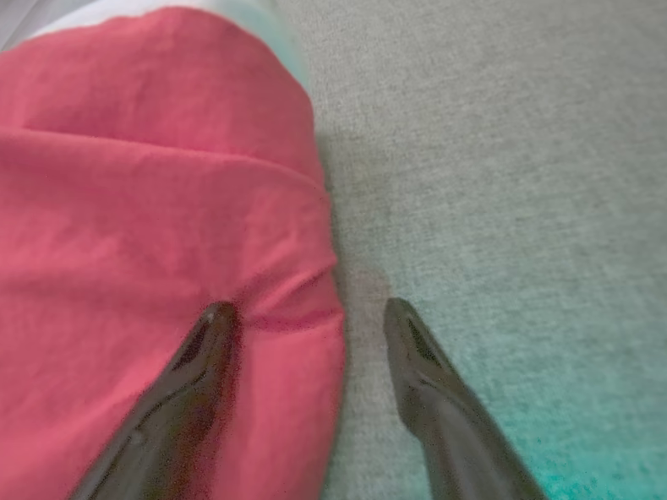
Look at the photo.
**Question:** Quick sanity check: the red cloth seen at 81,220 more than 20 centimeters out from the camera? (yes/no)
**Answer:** no

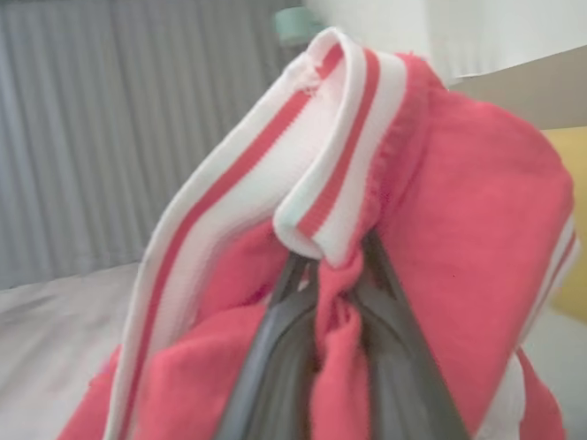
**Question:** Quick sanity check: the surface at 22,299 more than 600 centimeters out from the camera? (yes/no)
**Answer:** no

